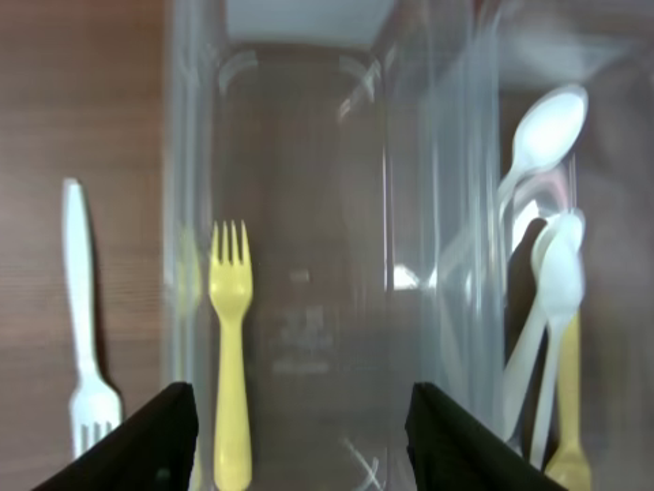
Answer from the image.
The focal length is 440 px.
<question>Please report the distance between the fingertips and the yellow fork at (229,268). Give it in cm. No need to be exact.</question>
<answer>18cm</answer>
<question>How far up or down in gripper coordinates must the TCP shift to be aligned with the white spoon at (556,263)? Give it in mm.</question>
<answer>down: 64mm</answer>
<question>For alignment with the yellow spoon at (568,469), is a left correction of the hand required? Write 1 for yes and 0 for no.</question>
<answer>0</answer>
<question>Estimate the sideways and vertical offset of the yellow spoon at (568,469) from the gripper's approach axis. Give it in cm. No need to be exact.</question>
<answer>right: 17cm and down: 19cm</answer>
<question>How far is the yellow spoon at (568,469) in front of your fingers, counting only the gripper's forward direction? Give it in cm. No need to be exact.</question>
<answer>12cm</answer>
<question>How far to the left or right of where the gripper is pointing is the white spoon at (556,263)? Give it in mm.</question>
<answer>right: 163mm</answer>
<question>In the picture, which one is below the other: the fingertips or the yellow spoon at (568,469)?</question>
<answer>the yellow spoon at (568,469)</answer>
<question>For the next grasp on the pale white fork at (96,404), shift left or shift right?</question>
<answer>left</answer>
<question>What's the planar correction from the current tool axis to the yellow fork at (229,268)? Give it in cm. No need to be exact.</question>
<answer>left: 5cm and down: 6cm</answer>
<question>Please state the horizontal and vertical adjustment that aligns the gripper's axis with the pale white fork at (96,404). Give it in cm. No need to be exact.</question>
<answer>left: 12cm and down: 13cm</answer>
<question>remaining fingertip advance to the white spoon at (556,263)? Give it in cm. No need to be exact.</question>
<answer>18cm</answer>
